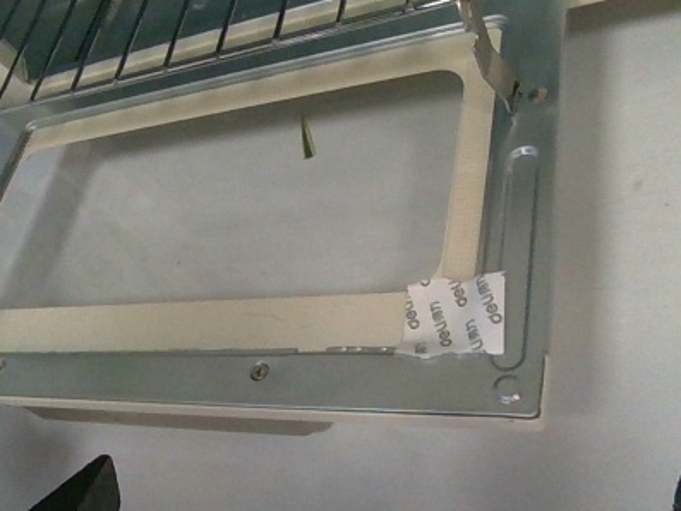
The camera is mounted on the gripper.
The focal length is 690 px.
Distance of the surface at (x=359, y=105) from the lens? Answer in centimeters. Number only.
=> 31.0
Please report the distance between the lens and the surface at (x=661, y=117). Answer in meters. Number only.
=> 0.245
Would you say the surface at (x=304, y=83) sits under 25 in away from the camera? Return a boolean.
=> true
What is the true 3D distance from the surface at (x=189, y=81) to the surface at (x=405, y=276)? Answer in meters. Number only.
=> 0.128
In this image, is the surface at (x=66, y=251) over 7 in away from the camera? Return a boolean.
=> true
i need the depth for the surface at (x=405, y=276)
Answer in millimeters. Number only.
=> 251
